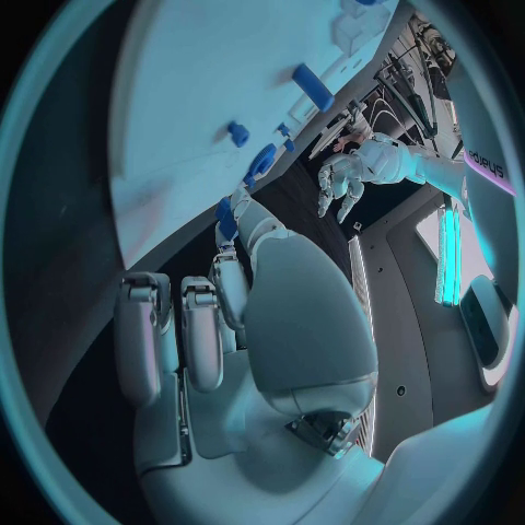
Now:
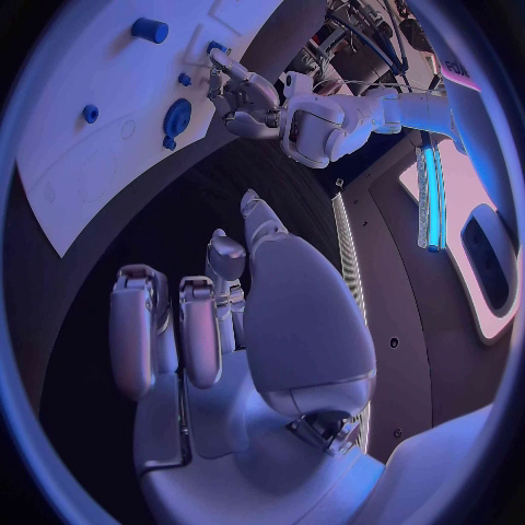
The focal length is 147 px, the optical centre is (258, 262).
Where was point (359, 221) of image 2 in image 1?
[374, 267]
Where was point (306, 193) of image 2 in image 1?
[327, 234]
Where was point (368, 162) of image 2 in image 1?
[386, 208]
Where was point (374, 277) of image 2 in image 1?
[386, 324]
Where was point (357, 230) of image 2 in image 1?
[372, 276]
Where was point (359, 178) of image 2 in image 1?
[377, 224]
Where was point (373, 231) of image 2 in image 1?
[388, 278]
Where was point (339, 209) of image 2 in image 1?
[355, 252]
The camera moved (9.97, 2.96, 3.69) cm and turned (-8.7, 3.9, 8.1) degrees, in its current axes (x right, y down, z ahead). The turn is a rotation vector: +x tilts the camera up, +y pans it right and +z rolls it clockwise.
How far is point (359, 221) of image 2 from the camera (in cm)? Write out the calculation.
Same point in image 1: (374, 267)
Lens distortion: too large to triangulate
Estimated depth ≈ 189.4 cm
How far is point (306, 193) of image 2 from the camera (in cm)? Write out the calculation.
Same point in image 1: (327, 234)
Lens distortion: too large to triangulate
Estimated depth ≈ 183.3 cm
